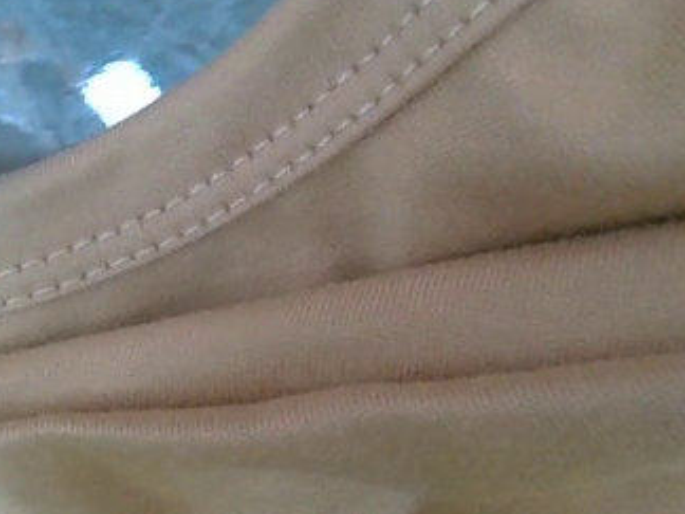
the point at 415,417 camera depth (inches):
3.0
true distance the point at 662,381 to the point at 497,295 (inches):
0.6
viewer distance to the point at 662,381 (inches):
2.9
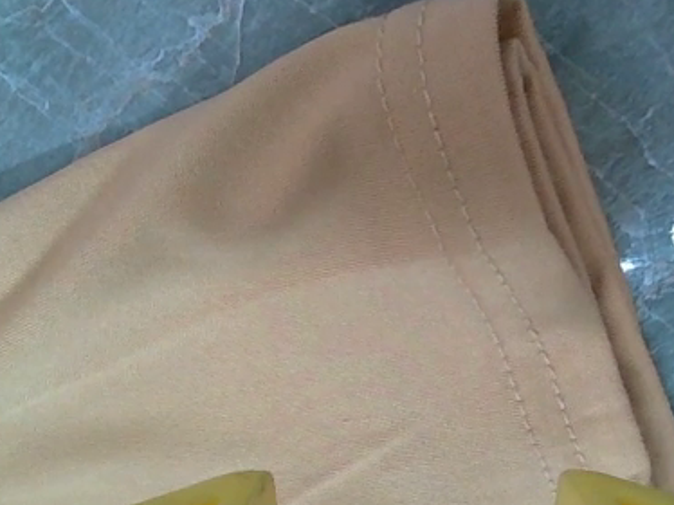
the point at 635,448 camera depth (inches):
4.5
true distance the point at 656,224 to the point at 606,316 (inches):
0.7
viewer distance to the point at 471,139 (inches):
3.6
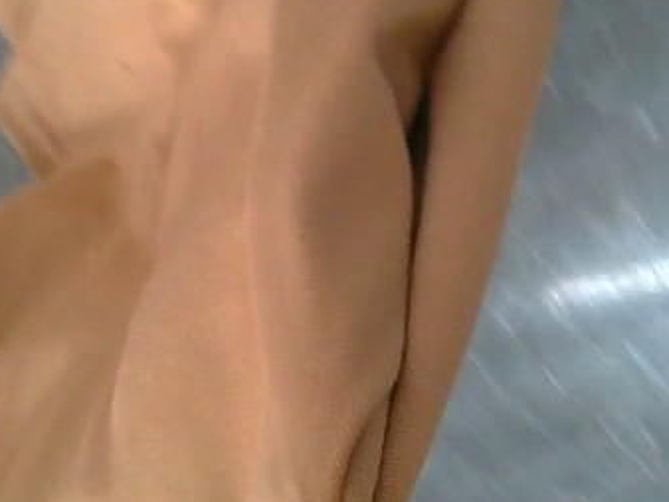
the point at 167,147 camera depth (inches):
8.7
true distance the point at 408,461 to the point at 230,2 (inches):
5.1
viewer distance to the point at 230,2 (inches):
7.3
